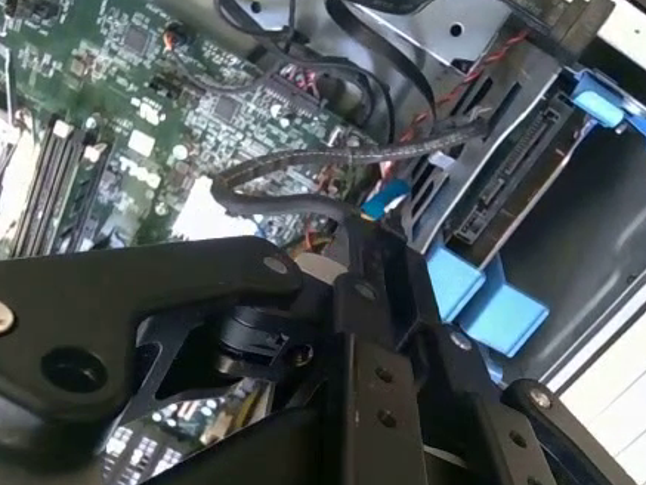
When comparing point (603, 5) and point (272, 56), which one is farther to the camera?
point (272, 56)

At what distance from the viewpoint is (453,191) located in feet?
0.747

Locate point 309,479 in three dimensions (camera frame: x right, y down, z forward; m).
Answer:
(-0.002, 0.032, 0.077)

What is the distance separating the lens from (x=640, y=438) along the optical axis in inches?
16.31

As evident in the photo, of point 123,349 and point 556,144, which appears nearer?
point 123,349

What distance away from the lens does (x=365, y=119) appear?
1.110 feet

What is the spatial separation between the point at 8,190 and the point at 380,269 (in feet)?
1.088

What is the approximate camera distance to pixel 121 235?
0.390 metres

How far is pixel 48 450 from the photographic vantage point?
0.224ft

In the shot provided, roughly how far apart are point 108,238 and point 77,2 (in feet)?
0.462

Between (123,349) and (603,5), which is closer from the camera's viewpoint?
(123,349)

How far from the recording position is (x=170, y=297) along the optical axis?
0.296ft

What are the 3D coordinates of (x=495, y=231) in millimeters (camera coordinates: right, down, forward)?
(64, -4, 213)

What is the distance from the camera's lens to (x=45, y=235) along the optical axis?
1.256 feet

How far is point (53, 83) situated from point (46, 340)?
12.77 inches

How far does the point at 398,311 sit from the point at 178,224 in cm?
26.6

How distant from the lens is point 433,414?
0.106m

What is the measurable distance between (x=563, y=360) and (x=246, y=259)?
0.159 m

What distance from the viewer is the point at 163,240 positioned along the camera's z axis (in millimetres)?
388

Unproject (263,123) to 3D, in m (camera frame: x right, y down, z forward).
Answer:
(-0.034, -0.068, 0.345)

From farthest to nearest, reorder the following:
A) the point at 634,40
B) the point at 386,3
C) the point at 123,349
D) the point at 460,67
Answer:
the point at 460,67 → the point at 386,3 → the point at 634,40 → the point at 123,349

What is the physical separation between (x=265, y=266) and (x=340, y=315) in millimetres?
17

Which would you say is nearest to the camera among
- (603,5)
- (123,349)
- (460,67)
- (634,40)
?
(123,349)
